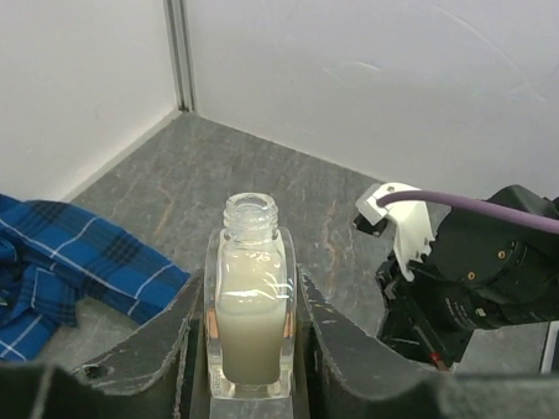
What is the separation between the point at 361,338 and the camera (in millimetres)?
95

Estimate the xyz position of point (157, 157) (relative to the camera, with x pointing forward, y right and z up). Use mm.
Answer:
(859, -218, 93)

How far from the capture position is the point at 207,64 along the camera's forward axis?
36.37 inches

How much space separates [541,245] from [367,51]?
0.537 meters

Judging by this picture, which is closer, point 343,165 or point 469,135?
point 469,135

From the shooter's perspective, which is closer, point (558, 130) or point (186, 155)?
point (558, 130)

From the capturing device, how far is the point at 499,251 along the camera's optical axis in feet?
0.944

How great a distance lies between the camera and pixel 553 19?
0.614m

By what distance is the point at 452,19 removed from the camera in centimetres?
67.0

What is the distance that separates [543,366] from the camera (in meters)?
0.587

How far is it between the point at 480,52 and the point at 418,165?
211mm

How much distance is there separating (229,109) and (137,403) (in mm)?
941

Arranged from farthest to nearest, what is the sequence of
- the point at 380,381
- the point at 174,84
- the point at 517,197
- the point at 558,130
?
the point at 174,84 → the point at 558,130 → the point at 517,197 → the point at 380,381

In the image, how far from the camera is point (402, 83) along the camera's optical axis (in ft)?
2.488

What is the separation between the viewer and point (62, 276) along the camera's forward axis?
0.610 meters

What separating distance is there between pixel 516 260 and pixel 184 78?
799 mm

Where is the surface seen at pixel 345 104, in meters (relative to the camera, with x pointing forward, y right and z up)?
(0.828, 0.111, 0.178)

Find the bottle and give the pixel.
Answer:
(250, 339)
